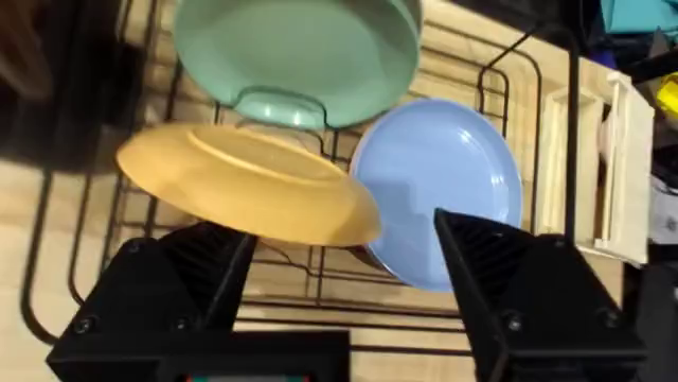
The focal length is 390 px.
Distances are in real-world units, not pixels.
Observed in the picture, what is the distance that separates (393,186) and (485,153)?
109 millimetres

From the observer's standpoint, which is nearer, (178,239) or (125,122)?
(178,239)

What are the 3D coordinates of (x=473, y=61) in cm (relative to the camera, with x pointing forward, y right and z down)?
(44.3, 14.8, -14.2)

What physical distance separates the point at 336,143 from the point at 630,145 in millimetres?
317

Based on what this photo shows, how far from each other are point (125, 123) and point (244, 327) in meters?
0.20

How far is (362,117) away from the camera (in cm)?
34.9

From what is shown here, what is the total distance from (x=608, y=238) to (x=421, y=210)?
198 millimetres

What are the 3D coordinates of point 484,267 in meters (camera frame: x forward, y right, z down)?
(0.152, 0.056, 0.032)

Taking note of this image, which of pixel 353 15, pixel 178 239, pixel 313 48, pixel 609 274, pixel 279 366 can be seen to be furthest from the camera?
pixel 609 274

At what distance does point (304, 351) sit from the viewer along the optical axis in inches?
4.19

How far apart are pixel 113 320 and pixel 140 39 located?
0.29 metres

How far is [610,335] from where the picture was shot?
0.398ft

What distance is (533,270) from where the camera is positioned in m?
0.15

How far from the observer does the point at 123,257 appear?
0.15 meters

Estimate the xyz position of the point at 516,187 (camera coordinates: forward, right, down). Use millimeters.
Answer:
(381, 170, 2)

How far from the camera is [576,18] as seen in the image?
62.34 inches

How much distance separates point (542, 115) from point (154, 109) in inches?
16.71

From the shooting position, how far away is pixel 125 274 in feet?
0.48

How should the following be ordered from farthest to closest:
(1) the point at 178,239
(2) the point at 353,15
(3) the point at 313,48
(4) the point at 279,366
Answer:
(3) the point at 313,48 → (2) the point at 353,15 → (1) the point at 178,239 → (4) the point at 279,366

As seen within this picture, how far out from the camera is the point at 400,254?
334 mm

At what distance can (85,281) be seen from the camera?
30.9 cm

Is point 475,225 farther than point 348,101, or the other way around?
point 348,101

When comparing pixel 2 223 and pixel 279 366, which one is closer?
pixel 279 366
